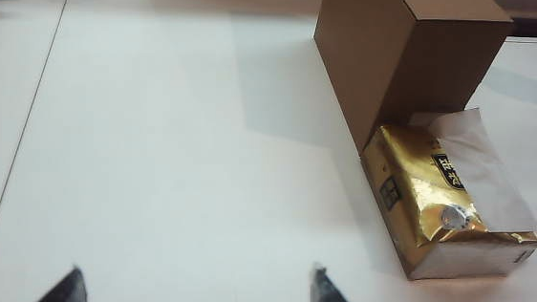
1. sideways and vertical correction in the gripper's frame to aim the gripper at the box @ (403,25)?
right 152 mm; down 40 mm
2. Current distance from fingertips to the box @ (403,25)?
roughly 348 mm
